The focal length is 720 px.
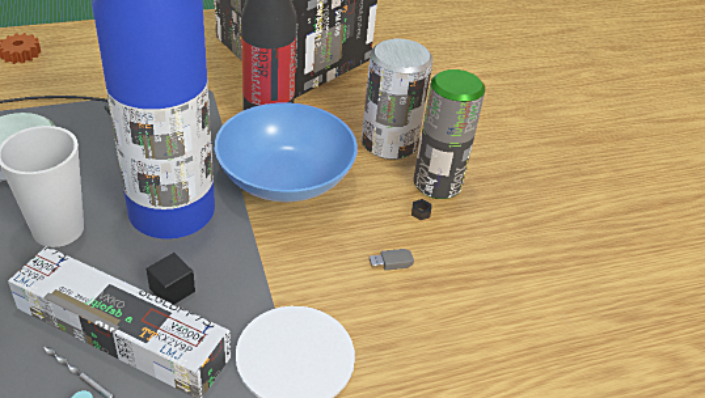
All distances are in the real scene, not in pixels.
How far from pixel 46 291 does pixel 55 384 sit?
2.99 inches

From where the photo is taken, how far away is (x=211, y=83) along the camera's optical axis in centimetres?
90.3

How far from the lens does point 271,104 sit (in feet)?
2.62

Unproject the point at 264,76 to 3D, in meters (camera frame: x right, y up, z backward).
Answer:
(-0.097, 0.134, -0.780)

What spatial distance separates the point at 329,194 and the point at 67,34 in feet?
1.55

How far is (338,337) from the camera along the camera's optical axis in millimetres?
624

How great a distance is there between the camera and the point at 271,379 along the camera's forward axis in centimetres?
58.8

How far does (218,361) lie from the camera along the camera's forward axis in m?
0.58

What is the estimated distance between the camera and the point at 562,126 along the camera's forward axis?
891 mm

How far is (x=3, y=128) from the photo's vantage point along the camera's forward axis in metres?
0.74

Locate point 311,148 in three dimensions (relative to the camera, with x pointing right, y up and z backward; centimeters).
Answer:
(-4.6, 5.6, -80.2)

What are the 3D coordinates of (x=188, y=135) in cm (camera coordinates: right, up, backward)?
(-14.5, 5.6, -62.6)

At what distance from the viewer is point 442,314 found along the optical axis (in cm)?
66.1

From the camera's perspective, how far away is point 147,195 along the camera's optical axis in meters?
0.66
